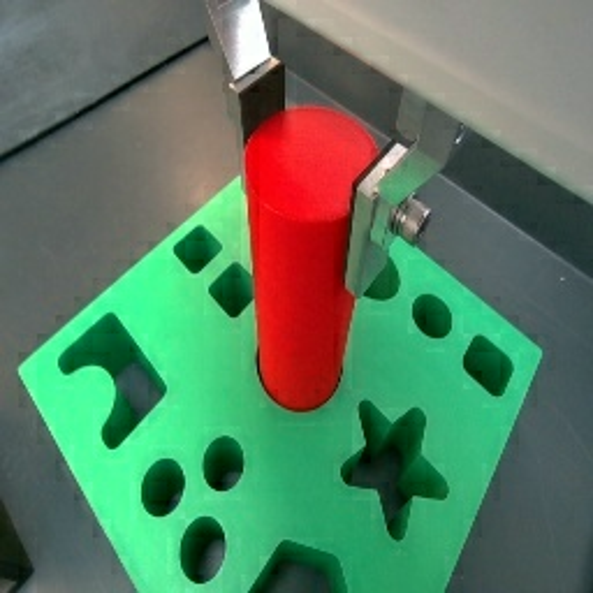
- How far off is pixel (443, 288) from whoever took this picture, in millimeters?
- Its depth is about 245 millimeters.
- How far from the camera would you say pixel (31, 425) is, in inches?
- Its depth is about 9.7 inches.
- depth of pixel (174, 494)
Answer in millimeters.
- Somewhere near 217 millimeters.
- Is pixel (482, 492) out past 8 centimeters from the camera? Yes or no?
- yes
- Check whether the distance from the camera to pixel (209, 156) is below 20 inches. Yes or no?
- yes
